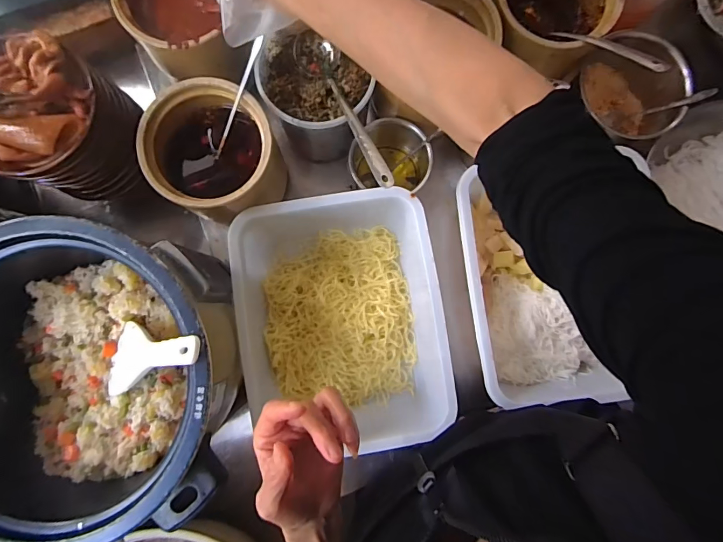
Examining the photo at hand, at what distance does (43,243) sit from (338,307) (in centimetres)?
36.4

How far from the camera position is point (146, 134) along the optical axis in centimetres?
50.8

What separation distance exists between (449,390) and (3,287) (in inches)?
22.63

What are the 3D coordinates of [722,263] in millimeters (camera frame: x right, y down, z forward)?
(155, -3, 179)

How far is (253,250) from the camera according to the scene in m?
0.604

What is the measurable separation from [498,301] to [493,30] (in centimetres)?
36.8

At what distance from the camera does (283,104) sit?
0.558 metres

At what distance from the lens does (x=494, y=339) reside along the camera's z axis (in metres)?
0.623

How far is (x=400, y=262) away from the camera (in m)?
0.653

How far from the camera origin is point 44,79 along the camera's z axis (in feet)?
1.508

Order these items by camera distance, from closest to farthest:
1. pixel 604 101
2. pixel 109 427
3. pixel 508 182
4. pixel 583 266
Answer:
pixel 583 266
pixel 508 182
pixel 109 427
pixel 604 101

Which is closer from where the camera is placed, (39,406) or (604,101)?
(39,406)

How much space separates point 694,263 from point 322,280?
0.499 meters

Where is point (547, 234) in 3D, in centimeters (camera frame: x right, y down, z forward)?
(10.5, -2.1, 23.5)

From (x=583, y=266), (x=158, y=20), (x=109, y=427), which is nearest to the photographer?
(x=583, y=266)

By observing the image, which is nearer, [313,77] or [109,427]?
[109,427]

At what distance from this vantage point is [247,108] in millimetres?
523

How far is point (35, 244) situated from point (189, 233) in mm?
301

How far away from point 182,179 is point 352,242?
0.259 metres

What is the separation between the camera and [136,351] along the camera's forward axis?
0.484 m

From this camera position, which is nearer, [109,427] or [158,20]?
[109,427]

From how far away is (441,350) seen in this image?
547 mm

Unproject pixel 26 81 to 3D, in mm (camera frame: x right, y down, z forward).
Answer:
(-386, -218, 479)
